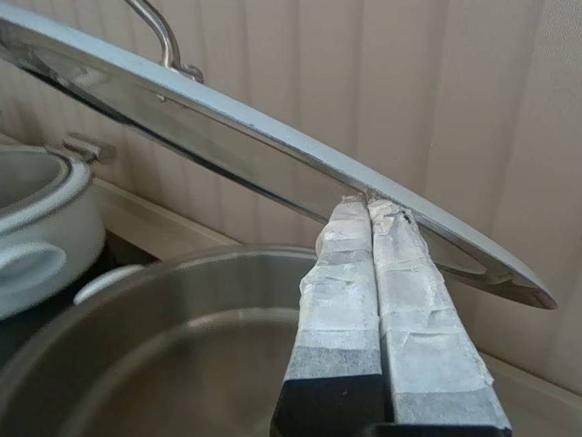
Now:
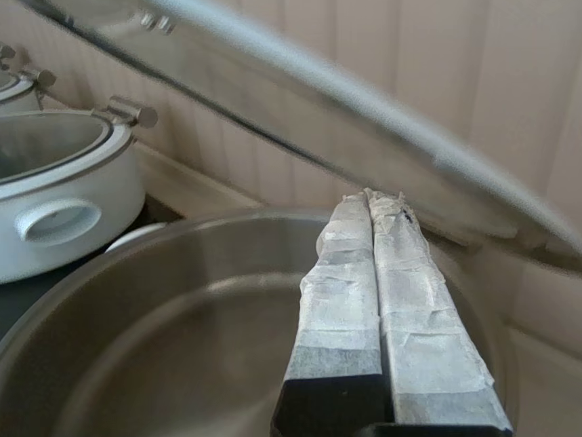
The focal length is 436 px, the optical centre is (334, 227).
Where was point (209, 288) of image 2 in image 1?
[189, 325]
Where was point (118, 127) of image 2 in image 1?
[78, 165]
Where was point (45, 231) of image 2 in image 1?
[7, 278]
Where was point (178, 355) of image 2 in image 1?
[161, 395]
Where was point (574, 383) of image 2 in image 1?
[528, 394]
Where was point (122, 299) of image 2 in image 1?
[103, 344]
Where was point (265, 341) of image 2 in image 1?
[246, 376]
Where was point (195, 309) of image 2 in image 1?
[174, 348]
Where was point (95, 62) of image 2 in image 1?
[45, 96]
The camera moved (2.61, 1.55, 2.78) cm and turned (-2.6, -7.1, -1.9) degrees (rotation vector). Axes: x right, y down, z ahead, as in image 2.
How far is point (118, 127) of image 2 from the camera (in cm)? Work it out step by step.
In image 1: (78, 165)
Lens distortion: small
Without the rotation = (78, 165) rotated by (2.6, 7.1, 1.9) degrees = (147, 142)
Shift in x = 147 - 118 = 29 px
Pixels from centre = 147 - 334 = -187 px
Depth = (focal length * move right - pixels from centre * move ahead) / shift = (436 * 2.61 - (-187) * 2.78) / 29 = (1137.96 - (-519.86)) / 29 = 1657.82 / 29 = 57.2 cm
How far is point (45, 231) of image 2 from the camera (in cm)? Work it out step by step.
In image 1: (7, 278)
Lens distortion: small
Without the rotation = (7, 278) rotated by (2.6, 7.1, 1.9) degrees = (85, 246)
Shift in x = 85 - 45 = 40 px
Pixels from centre = 85 - 334 = -249 px
Depth = (focal length * move right - pixels from centre * move ahead) / shift = (436 * 2.61 - (-249) * 2.78) / 40 = (1137.96 - (-692.22)) / 40 = 1830.18 / 40 = 45.8 cm
